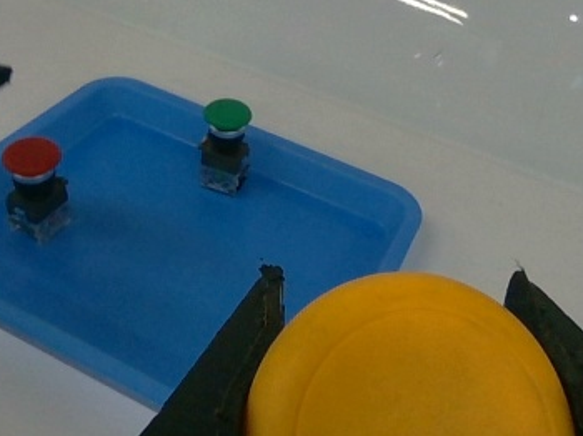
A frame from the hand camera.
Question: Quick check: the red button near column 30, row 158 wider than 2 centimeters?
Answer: yes

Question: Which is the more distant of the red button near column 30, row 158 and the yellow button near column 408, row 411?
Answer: The red button sits farther back.

